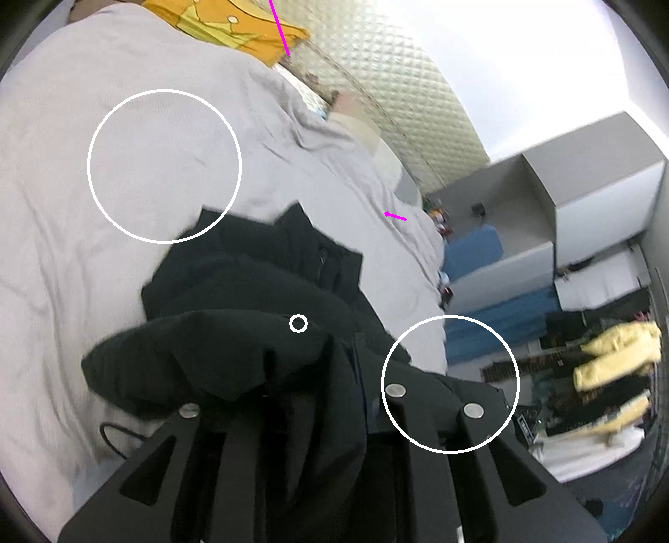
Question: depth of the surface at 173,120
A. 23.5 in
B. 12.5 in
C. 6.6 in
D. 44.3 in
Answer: B

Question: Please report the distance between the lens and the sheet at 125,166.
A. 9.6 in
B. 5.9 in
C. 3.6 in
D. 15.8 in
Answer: A

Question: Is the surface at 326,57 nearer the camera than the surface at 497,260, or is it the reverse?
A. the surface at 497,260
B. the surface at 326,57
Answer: B

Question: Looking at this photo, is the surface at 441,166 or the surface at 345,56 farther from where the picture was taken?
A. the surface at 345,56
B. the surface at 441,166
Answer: B

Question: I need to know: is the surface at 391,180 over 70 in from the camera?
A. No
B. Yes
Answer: A

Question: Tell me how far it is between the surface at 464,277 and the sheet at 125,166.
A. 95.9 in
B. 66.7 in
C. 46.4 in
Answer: B

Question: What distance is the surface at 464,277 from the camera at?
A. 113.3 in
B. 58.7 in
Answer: B

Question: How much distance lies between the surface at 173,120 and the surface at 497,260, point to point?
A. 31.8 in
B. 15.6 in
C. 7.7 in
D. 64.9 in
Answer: D

